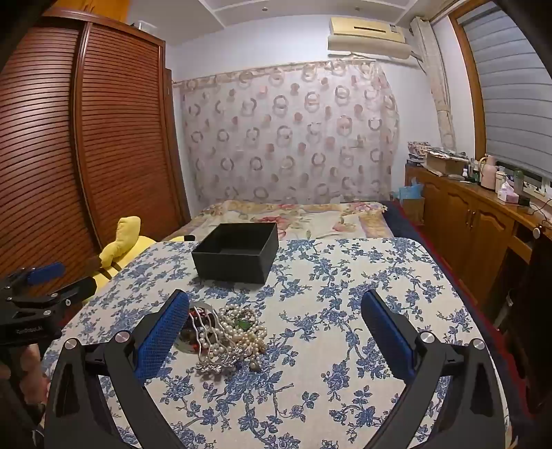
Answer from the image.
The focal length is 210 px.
- camera to the spot at pixel 233,293 distance pls
(A) 0.48 meters (B) 0.23 meters (C) 0.33 meters (D) 0.70 meters
- C
- camera to the spot at pixel 276,146 distance pls
(A) 4.00 meters (B) 2.06 meters (C) 1.06 meters
- B
- camera to the spot at pixel 357,91 distance pls
(A) 0.80 meters (B) 7.40 meters (C) 3.52 meters (D) 1.67 meters
- D
- camera to the spot at pixel 446,230 distance pls
(A) 1.23 meters (B) 0.75 meters
- A
- camera to the spot at pixel 339,123 distance pls
(A) 1.27 meters (B) 1.86 meters
- B
- camera to the spot at pixel 301,147 distance pls
(A) 3.89 meters (B) 2.03 meters (C) 1.06 meters (D) 7.45 meters
- B
- Compute the depth of the spot at pixel 265,186 in camera coordinates.
(A) 1.36 meters (B) 0.83 meters (C) 2.25 meters
- C
- Determine the distance from the spot at pixel 265,186 to the spot at pixel 357,91.
(A) 0.83 meters (B) 1.43 meters (C) 4.27 meters (D) 2.47 meters
- B
